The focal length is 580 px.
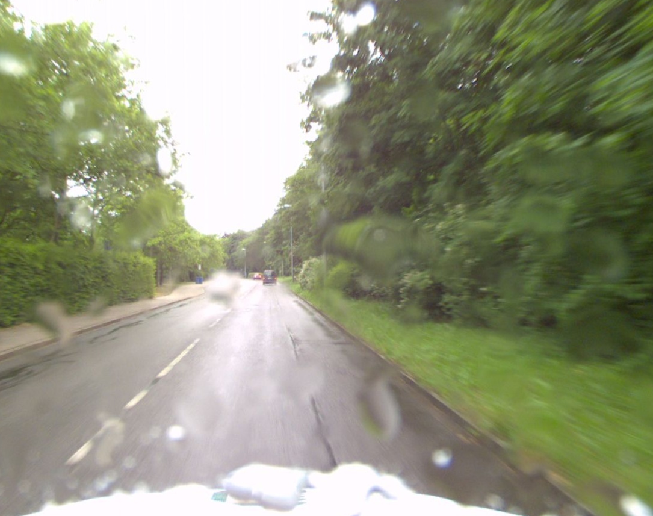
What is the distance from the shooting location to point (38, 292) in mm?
17418

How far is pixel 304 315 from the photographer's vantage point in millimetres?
20302

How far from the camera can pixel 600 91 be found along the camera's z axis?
227 inches

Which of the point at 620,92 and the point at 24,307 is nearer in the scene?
the point at 620,92

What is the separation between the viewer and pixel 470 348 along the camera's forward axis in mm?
8677

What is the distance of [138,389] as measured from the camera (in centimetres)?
732

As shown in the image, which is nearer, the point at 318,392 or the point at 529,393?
the point at 529,393

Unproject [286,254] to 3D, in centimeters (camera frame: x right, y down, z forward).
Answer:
(-542, -34, 7080)

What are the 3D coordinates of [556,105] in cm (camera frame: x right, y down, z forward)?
(286, -192, 798)

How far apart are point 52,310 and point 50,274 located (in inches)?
52.6

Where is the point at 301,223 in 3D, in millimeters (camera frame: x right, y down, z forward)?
(-2918, -3273, 57628)

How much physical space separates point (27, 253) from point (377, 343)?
37.6 feet

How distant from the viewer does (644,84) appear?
17.3 feet

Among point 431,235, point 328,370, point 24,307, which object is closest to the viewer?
point 328,370

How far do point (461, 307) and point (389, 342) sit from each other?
1.74 metres

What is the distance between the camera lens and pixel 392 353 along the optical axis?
31.4ft

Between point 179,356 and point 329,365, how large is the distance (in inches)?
109

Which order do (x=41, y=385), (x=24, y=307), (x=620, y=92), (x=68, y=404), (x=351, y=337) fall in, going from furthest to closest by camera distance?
(x=24, y=307) → (x=351, y=337) → (x=41, y=385) → (x=68, y=404) → (x=620, y=92)

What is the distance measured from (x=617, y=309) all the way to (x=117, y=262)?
2372cm

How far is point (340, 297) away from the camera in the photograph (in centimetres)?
2440

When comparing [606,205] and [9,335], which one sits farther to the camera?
[9,335]

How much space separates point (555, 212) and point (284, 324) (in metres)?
10.9

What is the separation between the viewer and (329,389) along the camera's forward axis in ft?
25.0
